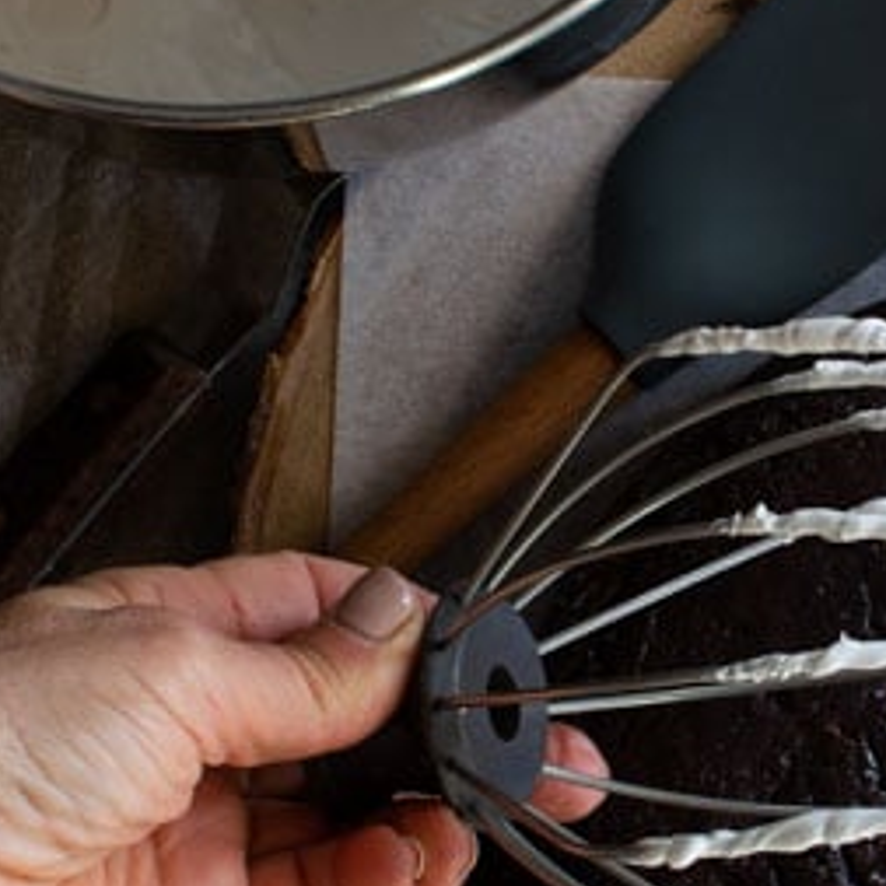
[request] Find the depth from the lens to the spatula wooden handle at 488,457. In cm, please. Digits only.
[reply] 71.7
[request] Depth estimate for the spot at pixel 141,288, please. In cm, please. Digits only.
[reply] 74.6
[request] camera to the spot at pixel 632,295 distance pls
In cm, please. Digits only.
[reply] 71.9
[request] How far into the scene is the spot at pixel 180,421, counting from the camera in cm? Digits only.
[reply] 74.1
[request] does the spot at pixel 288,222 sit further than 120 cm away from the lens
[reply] no
